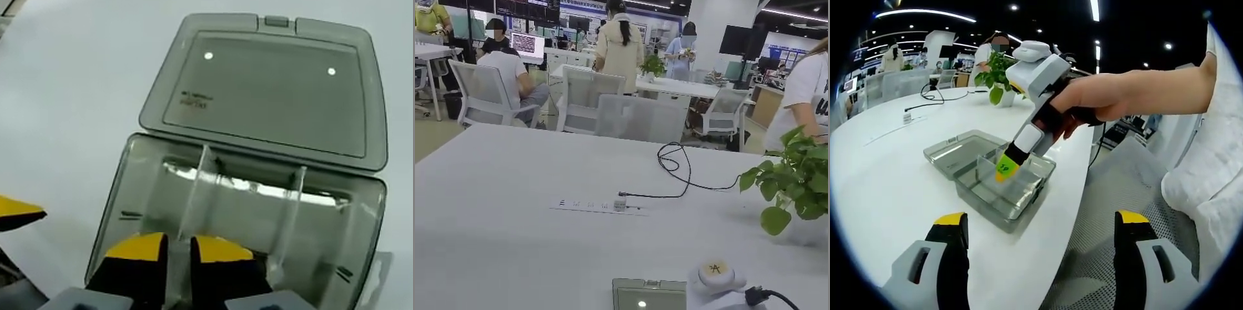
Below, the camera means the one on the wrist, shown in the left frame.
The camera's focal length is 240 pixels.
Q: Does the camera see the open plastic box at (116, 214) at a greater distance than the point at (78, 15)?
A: no
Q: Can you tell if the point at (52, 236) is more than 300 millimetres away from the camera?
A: no
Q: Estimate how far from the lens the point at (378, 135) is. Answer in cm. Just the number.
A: 11.9
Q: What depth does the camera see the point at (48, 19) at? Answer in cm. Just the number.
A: 33.2
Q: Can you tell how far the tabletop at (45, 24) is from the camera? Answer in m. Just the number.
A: 0.327
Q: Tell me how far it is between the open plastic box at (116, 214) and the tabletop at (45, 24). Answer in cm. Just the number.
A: 42.5
